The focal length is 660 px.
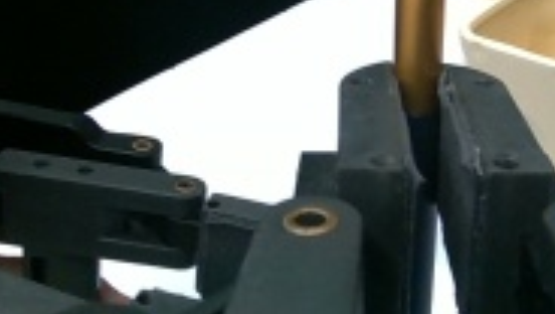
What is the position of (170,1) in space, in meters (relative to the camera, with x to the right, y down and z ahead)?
(-0.211, -0.311, 1.317)

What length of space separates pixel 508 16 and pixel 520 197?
277mm

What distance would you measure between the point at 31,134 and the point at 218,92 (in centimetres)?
36.5

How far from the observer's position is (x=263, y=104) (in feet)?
1.66

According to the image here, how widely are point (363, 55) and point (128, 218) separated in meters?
0.40

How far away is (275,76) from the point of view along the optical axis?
1.759 feet

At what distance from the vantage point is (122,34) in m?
1.27

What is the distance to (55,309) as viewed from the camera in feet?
0.39

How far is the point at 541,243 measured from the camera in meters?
0.07

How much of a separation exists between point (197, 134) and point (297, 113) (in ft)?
0.24

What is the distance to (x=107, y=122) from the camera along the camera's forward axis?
54.0 centimetres

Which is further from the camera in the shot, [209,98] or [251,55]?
[251,55]

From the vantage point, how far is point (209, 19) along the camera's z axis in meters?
1.39

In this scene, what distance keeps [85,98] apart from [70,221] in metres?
1.15

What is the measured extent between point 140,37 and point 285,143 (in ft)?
2.97

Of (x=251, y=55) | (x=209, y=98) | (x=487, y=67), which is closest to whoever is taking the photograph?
(x=487, y=67)

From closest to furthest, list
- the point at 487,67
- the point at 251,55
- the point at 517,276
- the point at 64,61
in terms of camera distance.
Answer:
the point at 517,276 → the point at 487,67 → the point at 251,55 → the point at 64,61

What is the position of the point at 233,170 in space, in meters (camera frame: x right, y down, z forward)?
(-0.028, 0.008, 0.448)

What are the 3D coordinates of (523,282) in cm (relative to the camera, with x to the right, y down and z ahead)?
(2.9, 1.5, 7.5)

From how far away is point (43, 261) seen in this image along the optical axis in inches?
6.72

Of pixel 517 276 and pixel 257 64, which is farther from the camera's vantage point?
pixel 257 64

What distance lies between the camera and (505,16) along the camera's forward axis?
31.9 centimetres

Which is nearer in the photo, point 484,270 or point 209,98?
point 484,270
